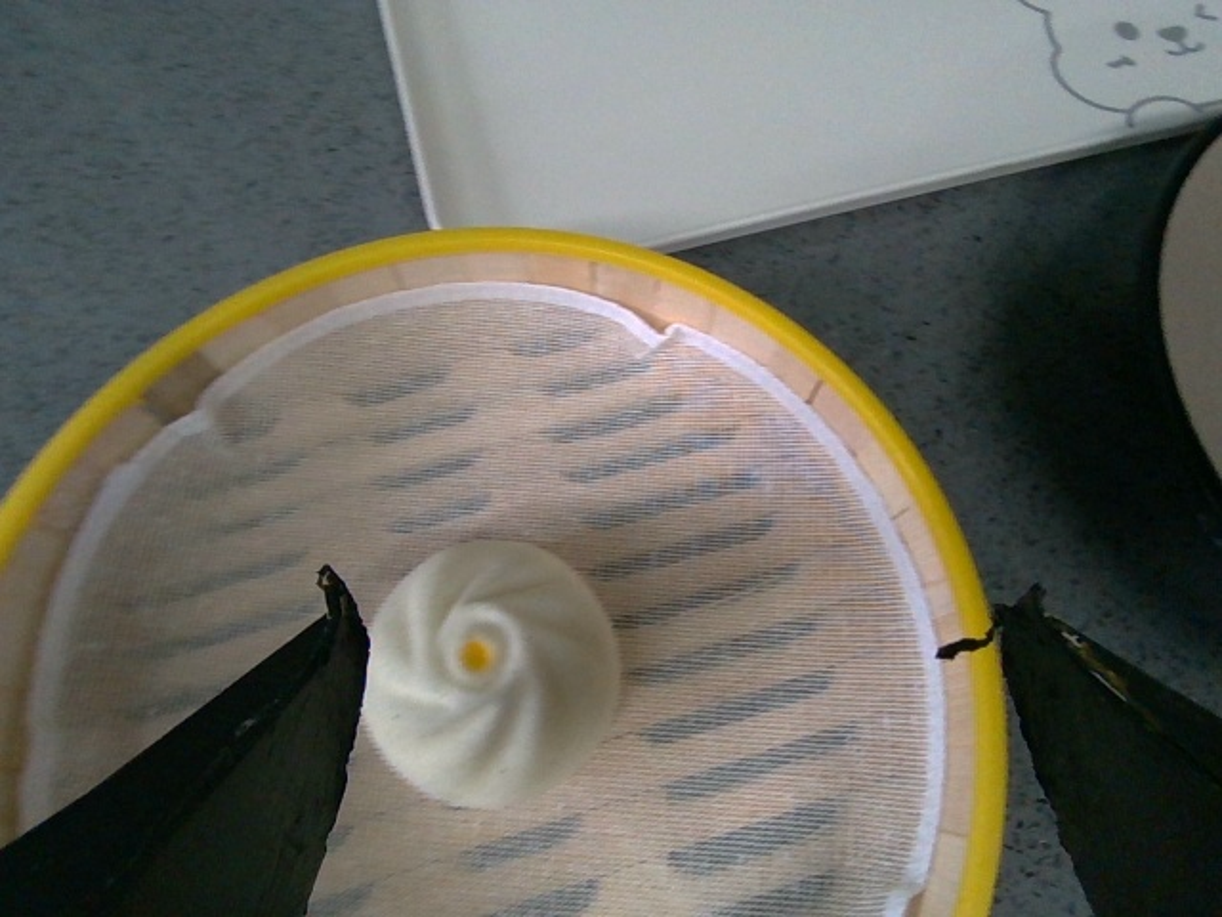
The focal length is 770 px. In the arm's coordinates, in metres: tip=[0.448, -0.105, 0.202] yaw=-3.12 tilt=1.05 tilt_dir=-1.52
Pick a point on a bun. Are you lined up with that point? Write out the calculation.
Bun: pixel (491, 669)
Going straight down, the gripper lands at: (660, 750)
Gap right in the image ≈ -0.035 m
Gap up in the image ≈ 0.010 m
Image right, in the arm's axes = (cos(yaw), sin(yaw)) = (cos(-3.12), sin(-3.12)) = (-1.000, -0.022)
Image up, in the arm's axes = (-sin(yaw), cos(yaw)) = (0.022, -1.000)
Move = gap right * image right + gap up * image up = -0.035 * (-1.000, -0.022) + 0.010 * (0.022, -1.000) = (0.035, -0.009) m
Goal = tip + move = (0.448, -0.105) + (0.035, -0.009) = (0.483, -0.114) m
Distance to move = sqrt(0.035^2 + (-0.009)^2) = 0.036 m
Lined up (within 0.02 m)? 0.036 >= 0.02, so no
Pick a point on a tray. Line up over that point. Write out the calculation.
Tray: pixel (764, 96)
Going straight down, the gripper lands at: (660, 750)
Gap right in the image ≈ 0.046 m
Gap up in the image ≈ 0.246 m
Image right, in the arm's axes = (cos(yaw), sin(yaw)) = (cos(-3.12), sin(-3.12)) = (-1.000, -0.022)
Image up, in the arm's axes = (-sin(yaw), cos(yaw)) = (0.022, -1.000)
Move = gap right * image right + gap up * image up = 0.046 * (-1.000, -0.022) + 0.246 * (0.022, -1.000) = (-0.041, -0.247) m
Goal = tip + move = (0.448, -0.105) + (-0.041, -0.247) = (0.407, -0.352) m
Distance to move = sqrt((-0.041)^2 + (-0.247)^2) = 0.250 m
Lined up before moving (within 0.02 m)? 0.250 >= 0.02, so no
